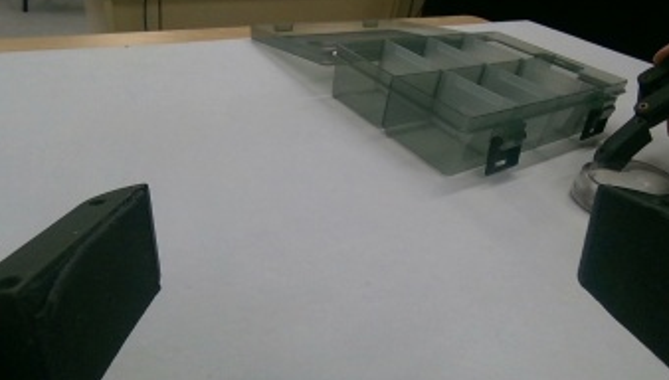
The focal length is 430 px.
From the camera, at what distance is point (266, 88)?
1.096 ft

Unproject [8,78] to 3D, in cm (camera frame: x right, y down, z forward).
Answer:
(-22.6, -7.8, 28.7)

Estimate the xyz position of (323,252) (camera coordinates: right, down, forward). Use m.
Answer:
(-0.005, 0.028, 0.196)

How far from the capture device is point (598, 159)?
0.903 ft

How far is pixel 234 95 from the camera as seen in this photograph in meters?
0.316

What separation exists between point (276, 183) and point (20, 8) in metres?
3.073

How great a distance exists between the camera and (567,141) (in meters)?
0.328

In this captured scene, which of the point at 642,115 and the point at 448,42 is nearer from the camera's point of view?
the point at 642,115

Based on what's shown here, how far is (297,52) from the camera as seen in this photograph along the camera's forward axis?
379 mm

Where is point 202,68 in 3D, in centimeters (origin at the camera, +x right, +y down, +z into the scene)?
(-10.9, -10.1, 35.0)

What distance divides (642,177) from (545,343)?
16.1 centimetres

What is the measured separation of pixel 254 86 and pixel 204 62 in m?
0.060

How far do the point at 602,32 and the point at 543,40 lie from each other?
0.591 m

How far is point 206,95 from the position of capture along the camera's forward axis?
30.9cm

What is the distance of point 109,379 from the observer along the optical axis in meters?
0.133

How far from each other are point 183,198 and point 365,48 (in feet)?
0.605

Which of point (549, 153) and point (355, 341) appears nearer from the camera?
point (355, 341)

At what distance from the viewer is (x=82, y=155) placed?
22.9 centimetres

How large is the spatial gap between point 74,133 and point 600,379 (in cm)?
28.5

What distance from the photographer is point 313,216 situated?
0.215 m

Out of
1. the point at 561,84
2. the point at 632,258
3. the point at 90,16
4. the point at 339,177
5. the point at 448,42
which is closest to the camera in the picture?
the point at 632,258

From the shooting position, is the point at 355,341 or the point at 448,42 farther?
the point at 448,42

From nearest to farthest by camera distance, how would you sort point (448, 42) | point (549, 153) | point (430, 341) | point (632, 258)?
point (632, 258) → point (430, 341) → point (549, 153) → point (448, 42)
